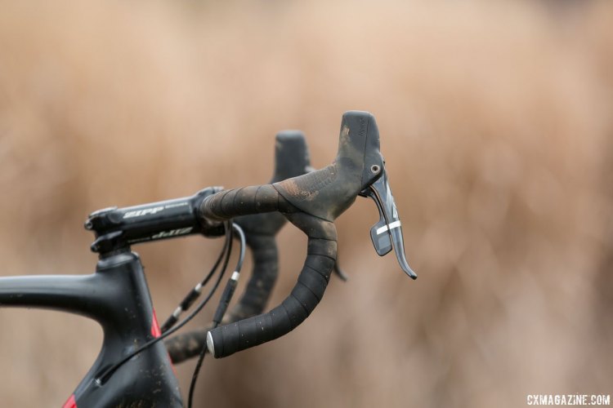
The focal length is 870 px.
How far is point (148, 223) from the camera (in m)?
0.965
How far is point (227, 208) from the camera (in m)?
0.871
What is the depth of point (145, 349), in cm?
95.8
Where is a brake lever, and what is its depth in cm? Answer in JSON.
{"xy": [387, 220], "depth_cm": 86.3}
